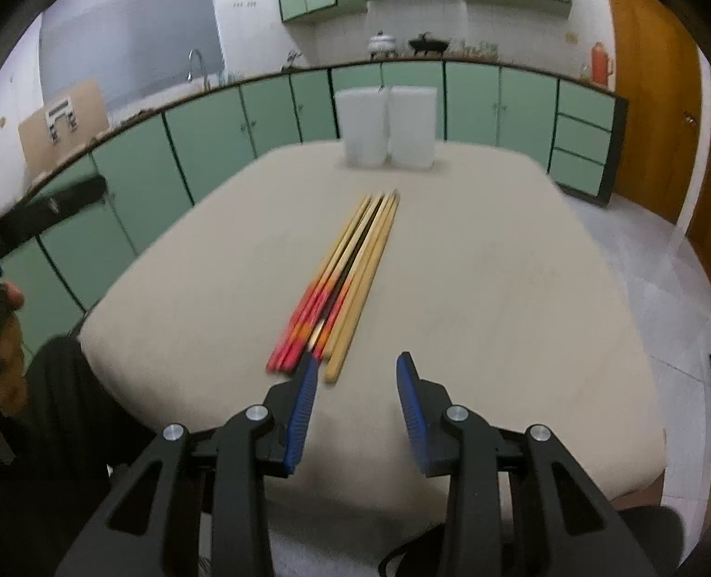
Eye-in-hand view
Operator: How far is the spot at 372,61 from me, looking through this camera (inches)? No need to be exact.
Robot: 61in
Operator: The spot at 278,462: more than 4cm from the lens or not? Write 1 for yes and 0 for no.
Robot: 1
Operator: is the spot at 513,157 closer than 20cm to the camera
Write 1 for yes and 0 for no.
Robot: 0
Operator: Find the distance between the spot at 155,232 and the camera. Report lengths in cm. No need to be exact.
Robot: 124cm
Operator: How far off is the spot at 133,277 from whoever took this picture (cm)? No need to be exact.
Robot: 28cm
